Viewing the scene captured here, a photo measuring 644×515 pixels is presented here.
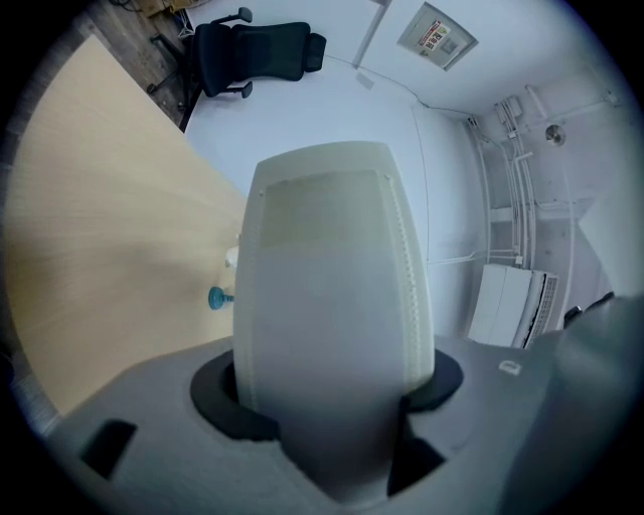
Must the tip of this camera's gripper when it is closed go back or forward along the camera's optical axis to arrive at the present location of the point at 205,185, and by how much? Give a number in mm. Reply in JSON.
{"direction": "forward", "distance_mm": 246}

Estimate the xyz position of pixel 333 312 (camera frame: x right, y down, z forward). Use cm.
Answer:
(0.4, 2.7, 6.7)

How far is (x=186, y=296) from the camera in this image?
28.2 centimetres

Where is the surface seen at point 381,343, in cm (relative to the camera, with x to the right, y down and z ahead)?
(2.7, 4.3, 6.4)

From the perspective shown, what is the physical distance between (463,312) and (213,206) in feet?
8.084

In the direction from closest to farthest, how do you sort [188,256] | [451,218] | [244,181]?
[188,256] → [244,181] → [451,218]

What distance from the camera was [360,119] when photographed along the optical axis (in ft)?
3.303

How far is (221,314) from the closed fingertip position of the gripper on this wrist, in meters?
0.506

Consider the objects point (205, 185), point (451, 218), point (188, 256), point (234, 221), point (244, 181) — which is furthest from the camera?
point (451, 218)

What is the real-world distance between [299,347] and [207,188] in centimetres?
52.0

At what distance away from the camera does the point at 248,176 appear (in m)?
0.901

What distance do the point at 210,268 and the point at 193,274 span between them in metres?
0.086

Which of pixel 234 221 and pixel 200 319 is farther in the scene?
pixel 234 221

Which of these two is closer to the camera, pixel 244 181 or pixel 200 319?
pixel 200 319

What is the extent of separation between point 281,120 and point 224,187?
0.884 meters

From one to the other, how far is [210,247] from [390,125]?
1.626 meters

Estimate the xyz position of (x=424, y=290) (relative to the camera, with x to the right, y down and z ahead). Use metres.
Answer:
(0.048, 0.017, 0.066)

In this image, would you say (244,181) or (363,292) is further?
(244,181)

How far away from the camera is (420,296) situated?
6.6 centimetres

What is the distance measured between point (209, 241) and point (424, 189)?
1.550 m

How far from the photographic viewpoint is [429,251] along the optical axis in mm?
1216

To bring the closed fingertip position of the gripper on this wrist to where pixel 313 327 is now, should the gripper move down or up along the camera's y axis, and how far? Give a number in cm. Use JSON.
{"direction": "up", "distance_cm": 1.9}

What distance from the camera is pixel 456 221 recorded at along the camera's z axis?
1.263 metres

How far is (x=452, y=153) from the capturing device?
3.948 feet

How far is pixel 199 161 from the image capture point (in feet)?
1.017

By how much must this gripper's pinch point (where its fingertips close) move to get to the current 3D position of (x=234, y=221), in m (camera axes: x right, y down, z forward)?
(-0.395, -0.195, 0.471)

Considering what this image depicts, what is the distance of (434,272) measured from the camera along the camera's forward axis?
1.259 metres
